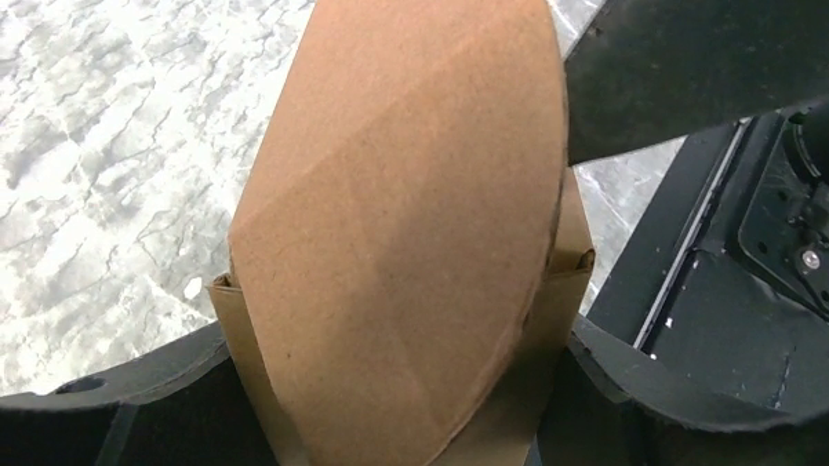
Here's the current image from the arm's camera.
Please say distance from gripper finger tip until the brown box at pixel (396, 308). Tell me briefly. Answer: The brown box at pixel (396, 308) is located 0.065 m from the end effector's fingertips.
